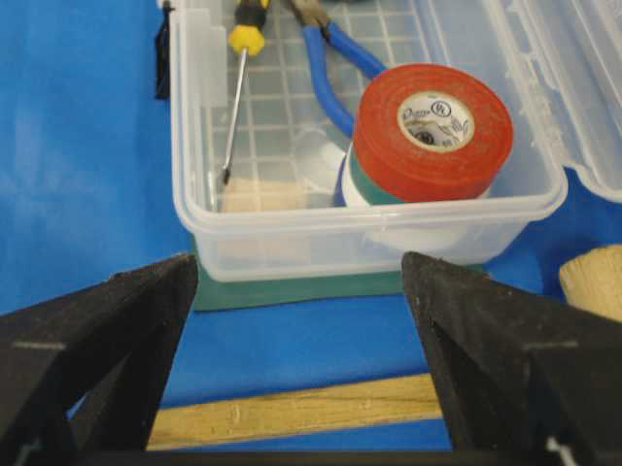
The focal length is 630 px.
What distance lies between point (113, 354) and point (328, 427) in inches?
8.04

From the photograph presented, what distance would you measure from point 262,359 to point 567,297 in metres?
0.161

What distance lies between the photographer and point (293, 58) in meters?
0.410

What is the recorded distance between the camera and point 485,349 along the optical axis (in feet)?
0.339

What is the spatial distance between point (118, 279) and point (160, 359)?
0.75 inches

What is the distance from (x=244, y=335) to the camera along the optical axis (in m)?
0.320

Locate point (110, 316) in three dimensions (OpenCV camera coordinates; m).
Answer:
(-0.032, 0.012, 0.103)

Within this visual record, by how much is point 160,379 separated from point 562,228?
29.2 cm

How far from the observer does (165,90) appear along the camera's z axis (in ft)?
1.258

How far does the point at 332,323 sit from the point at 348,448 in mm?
63

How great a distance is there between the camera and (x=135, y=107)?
0.384 metres

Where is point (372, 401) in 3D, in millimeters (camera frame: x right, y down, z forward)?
(31, 76, 300)

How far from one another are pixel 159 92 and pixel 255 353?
17.3 cm

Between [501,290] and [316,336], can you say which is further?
[316,336]

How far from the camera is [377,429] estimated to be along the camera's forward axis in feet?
0.985

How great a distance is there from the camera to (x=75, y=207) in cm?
34.8

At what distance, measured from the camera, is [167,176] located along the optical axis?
0.361m

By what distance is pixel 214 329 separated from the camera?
0.320 m

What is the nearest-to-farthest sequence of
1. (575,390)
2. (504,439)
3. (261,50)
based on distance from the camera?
(575,390), (504,439), (261,50)

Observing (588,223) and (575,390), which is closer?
(575,390)

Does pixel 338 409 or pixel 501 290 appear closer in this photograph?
pixel 501 290

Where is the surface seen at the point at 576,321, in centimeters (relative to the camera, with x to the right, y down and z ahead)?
(4.1, 1.2, 9.7)

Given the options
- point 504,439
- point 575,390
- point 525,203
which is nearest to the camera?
point 575,390
